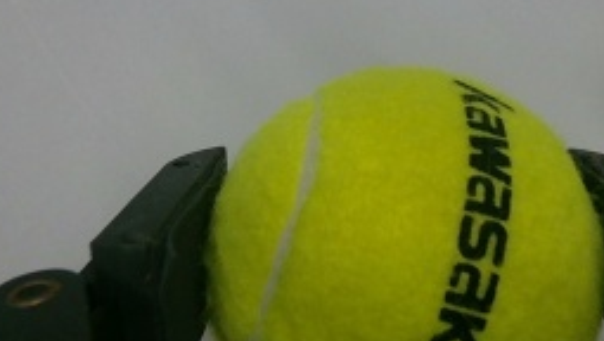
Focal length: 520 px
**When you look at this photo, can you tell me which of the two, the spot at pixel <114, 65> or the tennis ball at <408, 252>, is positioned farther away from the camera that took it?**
spot at pixel <114, 65>

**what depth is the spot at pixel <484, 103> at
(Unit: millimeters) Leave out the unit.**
76

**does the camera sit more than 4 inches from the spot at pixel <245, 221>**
no

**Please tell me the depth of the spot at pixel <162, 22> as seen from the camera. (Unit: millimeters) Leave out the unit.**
171

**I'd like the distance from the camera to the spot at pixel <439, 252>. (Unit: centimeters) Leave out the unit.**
6.4

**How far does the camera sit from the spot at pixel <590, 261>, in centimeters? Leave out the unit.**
7.0

